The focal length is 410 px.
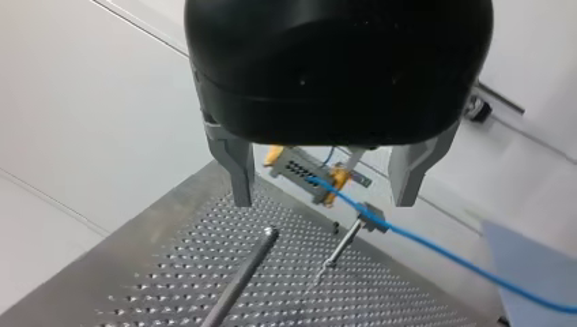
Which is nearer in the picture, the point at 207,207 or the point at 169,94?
the point at 207,207

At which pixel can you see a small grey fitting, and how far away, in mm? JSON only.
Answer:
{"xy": [370, 222], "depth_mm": 558}

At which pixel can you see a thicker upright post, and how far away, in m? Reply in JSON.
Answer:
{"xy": [238, 279], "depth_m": 0.284}

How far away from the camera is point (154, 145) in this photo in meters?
1.281

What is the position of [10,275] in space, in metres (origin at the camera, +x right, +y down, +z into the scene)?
(-0.748, 0.263, 1.093)

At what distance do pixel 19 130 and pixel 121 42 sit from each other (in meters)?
0.479

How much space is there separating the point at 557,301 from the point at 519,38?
729 millimetres

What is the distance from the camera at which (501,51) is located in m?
1.222

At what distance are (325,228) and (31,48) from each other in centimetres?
109.4

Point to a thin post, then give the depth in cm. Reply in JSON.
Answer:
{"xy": [336, 252], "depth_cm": 62.1}

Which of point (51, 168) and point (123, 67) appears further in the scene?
point (51, 168)

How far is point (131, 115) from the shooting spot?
126.1cm

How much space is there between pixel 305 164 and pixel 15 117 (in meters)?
1.374

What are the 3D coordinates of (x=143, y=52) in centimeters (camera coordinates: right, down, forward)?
(-43.0, -35.6, 119.2)

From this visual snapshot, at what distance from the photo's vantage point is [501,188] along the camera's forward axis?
4.441 feet

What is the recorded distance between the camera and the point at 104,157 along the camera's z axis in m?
1.324

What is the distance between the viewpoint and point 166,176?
130.9cm

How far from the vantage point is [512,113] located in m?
1.271

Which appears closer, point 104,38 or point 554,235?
point 104,38

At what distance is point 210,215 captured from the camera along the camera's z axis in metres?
0.564

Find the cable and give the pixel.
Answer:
(441,251)
